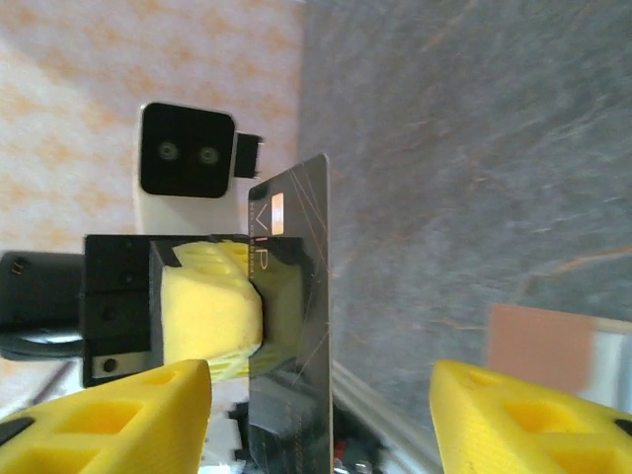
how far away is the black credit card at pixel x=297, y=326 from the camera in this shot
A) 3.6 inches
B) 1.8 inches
A)
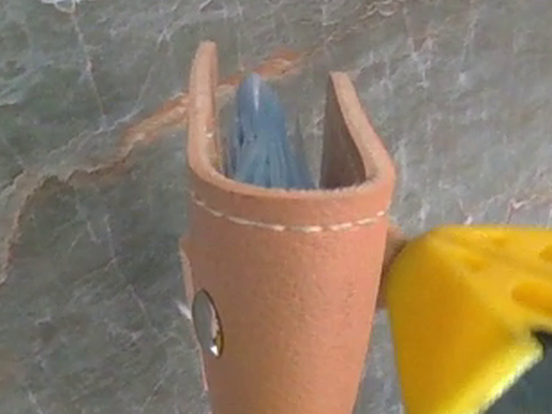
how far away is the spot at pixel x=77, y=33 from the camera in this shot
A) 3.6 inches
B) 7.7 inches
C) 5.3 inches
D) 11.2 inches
C)
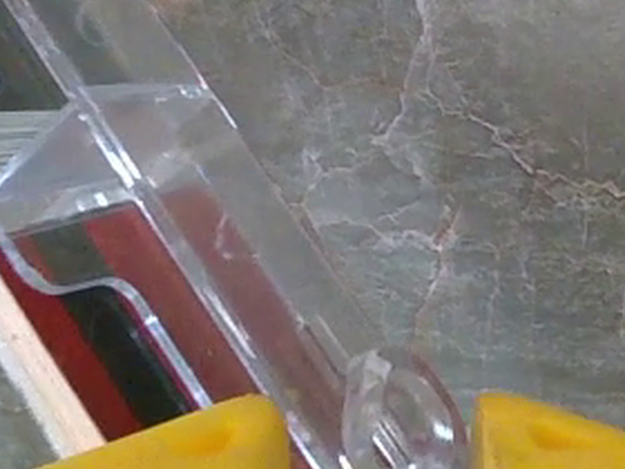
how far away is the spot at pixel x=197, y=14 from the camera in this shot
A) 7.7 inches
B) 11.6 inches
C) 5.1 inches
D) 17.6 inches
A)
